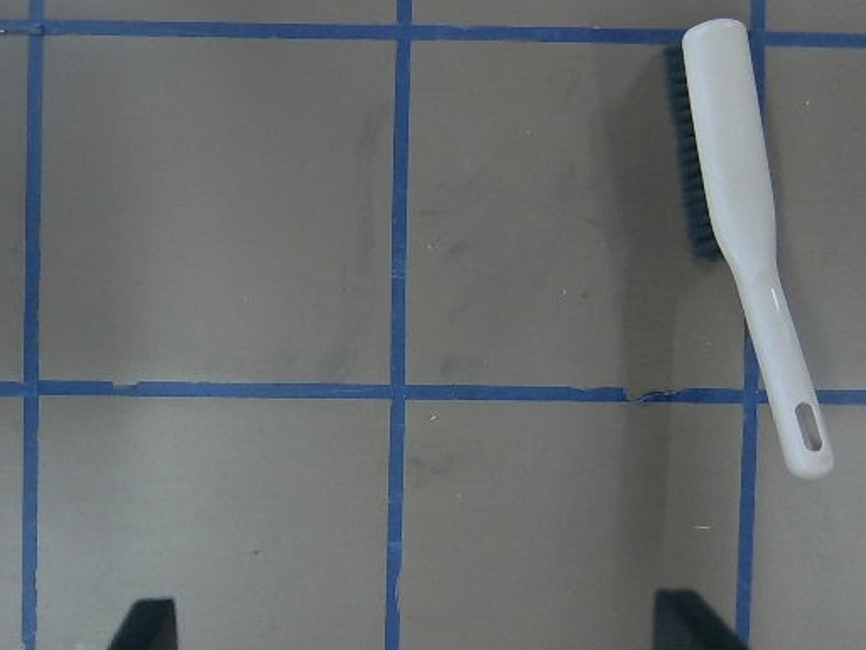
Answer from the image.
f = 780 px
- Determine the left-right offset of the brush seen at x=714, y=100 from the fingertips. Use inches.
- Roughly 8.1in to the right.
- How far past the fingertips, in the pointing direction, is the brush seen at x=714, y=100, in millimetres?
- Approximately 325mm.
